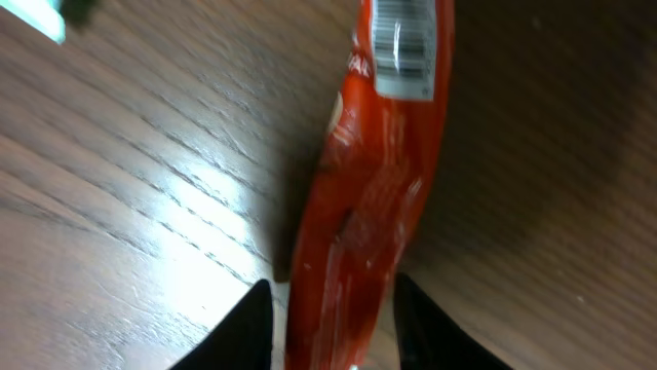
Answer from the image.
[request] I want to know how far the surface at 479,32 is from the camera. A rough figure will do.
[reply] roughly 88 mm
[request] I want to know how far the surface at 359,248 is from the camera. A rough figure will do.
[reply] roughly 87 mm
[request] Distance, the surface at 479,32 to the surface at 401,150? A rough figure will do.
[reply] roughly 40 mm
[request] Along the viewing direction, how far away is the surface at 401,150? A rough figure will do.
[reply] roughly 80 mm
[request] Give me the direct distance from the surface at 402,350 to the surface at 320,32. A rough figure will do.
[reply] roughly 85 mm
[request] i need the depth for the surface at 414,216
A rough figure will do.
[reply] roughly 88 mm
